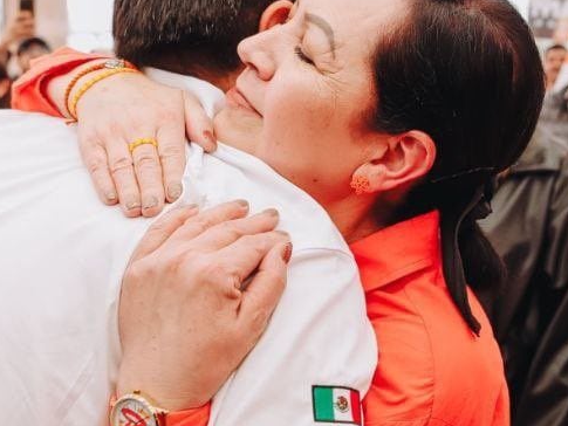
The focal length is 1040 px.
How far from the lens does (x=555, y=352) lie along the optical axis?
2444 mm

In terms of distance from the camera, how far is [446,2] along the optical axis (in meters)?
1.13

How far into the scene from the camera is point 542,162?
2.44 meters

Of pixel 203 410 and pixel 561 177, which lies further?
pixel 561 177

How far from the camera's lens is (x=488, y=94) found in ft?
3.82

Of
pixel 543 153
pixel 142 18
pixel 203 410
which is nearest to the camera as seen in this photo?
pixel 203 410

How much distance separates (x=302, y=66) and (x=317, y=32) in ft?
0.13

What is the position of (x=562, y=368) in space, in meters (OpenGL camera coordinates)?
(0.60, -0.33, -2.43)

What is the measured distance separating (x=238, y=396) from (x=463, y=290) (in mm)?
360

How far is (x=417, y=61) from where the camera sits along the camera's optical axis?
111cm

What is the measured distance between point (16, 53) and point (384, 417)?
5178 mm

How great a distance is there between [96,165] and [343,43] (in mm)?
294

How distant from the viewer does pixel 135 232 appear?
1015 mm

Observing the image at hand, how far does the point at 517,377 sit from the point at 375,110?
1.46m

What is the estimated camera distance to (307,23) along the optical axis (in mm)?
1134

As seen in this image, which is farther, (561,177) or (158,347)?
(561,177)

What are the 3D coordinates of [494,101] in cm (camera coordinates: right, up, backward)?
(23, 12, -117)

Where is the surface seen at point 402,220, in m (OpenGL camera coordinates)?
(0.14, -0.01, -1.28)

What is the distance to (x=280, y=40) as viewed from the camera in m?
1.14

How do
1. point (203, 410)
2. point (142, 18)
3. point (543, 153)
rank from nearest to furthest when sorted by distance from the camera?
1. point (203, 410)
2. point (142, 18)
3. point (543, 153)

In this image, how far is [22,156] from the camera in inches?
45.0

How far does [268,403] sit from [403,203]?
0.40 m
